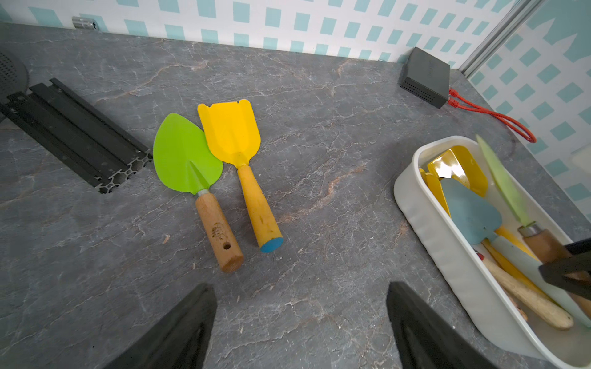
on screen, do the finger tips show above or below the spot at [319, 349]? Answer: above
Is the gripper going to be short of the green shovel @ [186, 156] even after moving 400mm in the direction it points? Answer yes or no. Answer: no
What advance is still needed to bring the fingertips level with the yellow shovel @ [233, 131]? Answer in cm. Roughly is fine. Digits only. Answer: 22
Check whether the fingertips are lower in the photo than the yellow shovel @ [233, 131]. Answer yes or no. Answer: yes
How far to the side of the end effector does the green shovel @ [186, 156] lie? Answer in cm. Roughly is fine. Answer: 14 left
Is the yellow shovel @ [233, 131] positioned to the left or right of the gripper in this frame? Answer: left
